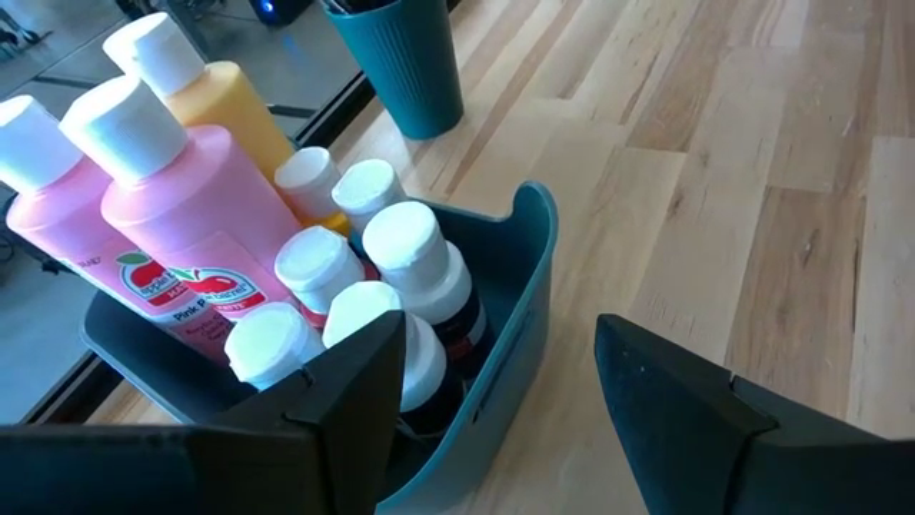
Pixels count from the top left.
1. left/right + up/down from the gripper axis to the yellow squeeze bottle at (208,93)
Left by 112 mm, up by 56 mm.
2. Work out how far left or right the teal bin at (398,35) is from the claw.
Left by 50 mm.
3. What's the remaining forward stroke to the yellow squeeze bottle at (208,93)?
101 mm.
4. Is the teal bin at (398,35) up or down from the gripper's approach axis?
Up.
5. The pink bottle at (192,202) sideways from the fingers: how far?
Left by 96 mm.
